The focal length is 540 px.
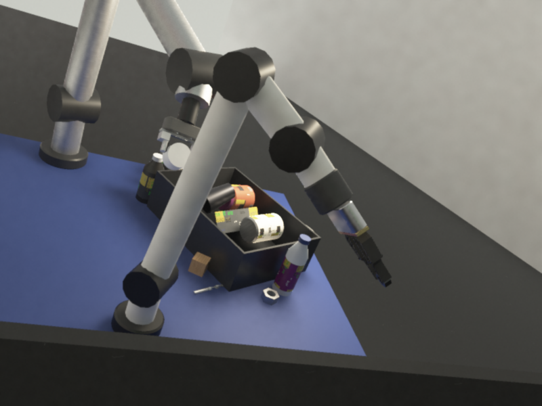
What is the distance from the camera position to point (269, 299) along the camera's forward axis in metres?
1.349

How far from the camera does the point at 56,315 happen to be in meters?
1.073

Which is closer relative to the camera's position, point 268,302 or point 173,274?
point 173,274

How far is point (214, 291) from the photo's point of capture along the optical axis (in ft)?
4.344

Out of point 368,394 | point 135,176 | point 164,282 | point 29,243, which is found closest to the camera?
point 368,394

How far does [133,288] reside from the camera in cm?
103.4

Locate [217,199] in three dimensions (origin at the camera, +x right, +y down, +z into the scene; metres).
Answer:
(-0.148, -0.010, 1.477)

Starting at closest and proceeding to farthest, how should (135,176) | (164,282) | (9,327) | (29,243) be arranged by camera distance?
(9,327), (164,282), (29,243), (135,176)

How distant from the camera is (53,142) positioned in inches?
61.97

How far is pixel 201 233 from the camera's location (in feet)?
4.584

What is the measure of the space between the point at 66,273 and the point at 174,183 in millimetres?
474

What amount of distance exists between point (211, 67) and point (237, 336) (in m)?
0.614

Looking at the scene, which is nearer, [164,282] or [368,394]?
[368,394]

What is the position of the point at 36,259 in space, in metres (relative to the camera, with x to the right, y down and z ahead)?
(-0.522, 0.126, 1.196)

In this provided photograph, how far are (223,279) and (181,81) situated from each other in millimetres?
495

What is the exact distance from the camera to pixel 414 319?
111.32 inches

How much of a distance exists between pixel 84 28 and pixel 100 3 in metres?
0.084

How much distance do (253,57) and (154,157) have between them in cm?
76.9

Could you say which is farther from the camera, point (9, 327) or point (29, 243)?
point (29, 243)

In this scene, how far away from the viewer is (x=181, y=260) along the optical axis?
4.548 ft

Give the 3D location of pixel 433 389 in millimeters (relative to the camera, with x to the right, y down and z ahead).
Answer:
(187, 215, 617)

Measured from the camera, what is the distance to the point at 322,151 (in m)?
0.905

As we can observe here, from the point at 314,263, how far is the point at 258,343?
0.454m
